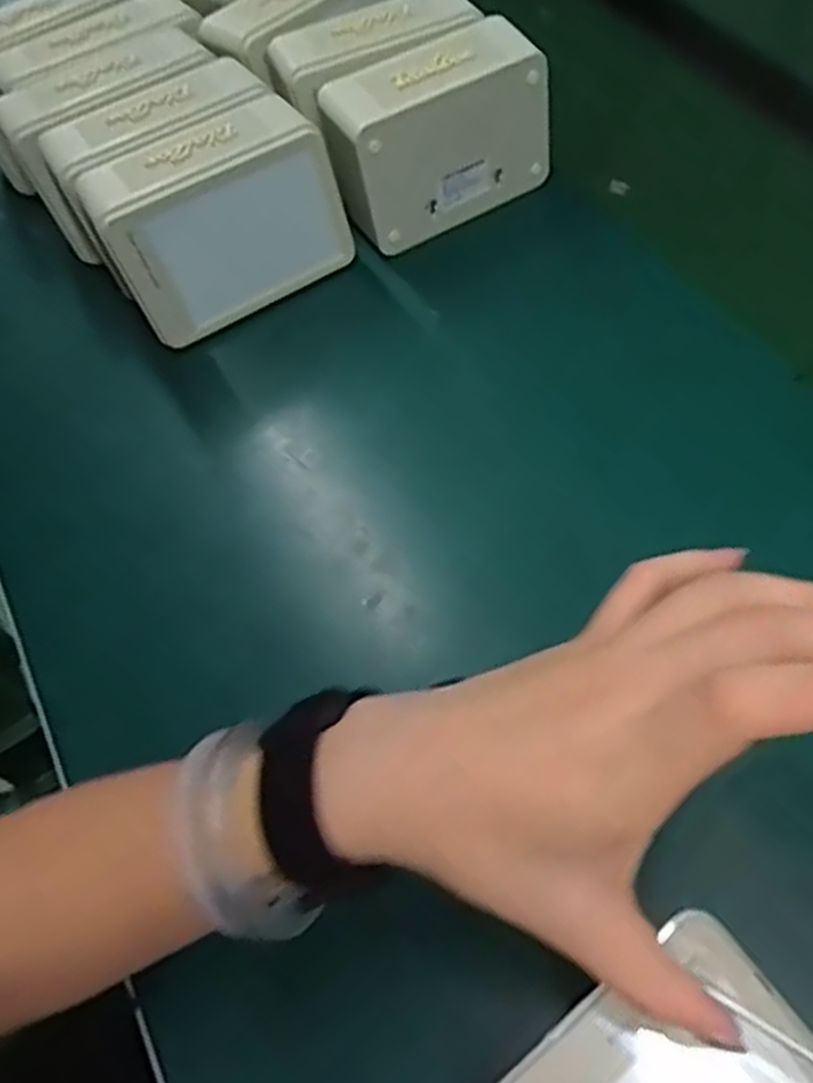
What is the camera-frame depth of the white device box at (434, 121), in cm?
56.1
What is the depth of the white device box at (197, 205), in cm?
53.3
